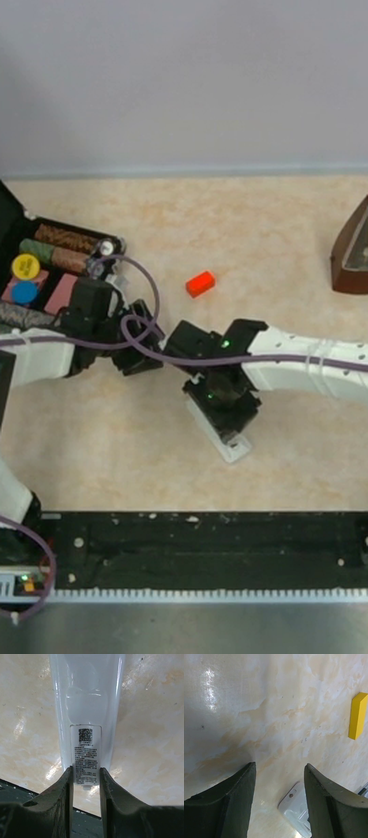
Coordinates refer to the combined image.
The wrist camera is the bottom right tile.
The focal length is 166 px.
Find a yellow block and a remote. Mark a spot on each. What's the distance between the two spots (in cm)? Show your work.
Yellow block: pixel (358, 715), depth: about 25.3 cm
Remote: pixel (296, 807), depth: about 21.4 cm
Gap across the image: about 16.1 cm
Depth gap = 25.3 - 21.4 = 3.9 cm
Distance = sqrt(gap across the image^2 + depth gap^2) = sqrt(16.1^2 + 3.9^2) = 16.6 cm
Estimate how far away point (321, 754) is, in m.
0.25
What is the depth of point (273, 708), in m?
0.14
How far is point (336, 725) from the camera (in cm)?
24.2
